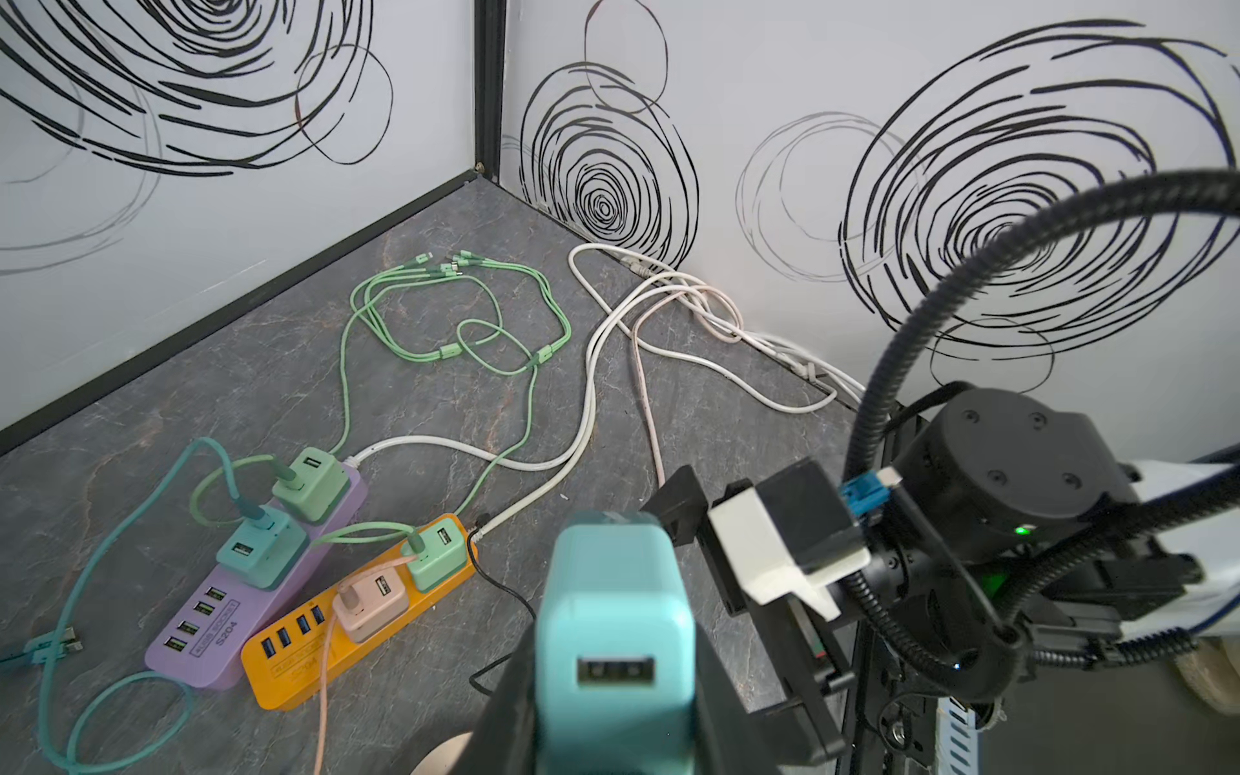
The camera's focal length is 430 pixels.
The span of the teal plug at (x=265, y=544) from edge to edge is 4.4 cm.
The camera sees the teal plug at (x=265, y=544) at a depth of 28.8 cm.
